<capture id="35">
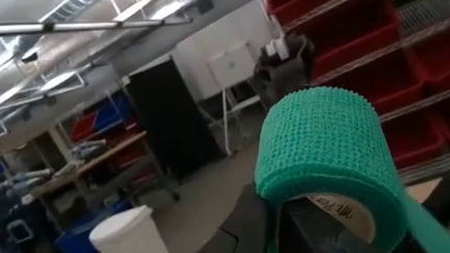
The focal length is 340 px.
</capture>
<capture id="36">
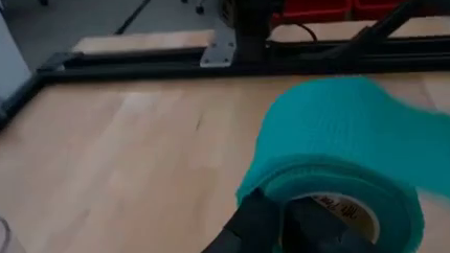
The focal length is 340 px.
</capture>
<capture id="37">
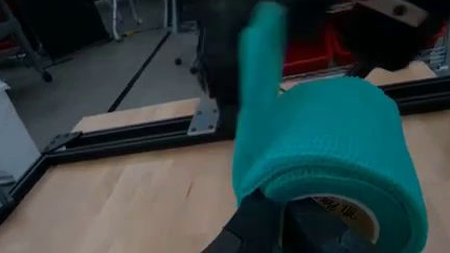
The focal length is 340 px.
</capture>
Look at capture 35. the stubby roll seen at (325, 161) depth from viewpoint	0.09 m
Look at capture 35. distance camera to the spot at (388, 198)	0.09 m
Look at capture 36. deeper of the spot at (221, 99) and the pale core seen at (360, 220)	The spot at (221, 99)
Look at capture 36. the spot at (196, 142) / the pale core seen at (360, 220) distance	0.35 m
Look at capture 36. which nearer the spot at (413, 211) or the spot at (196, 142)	The spot at (413, 211)
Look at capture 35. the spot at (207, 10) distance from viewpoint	5.28 m
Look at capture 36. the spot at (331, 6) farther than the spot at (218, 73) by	1.14 m
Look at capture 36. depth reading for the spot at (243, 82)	0.52 m
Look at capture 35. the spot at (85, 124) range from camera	4.89 m
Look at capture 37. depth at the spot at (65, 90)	3.55 m
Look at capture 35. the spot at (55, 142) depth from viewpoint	5.30 m
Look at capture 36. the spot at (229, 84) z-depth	0.53 m
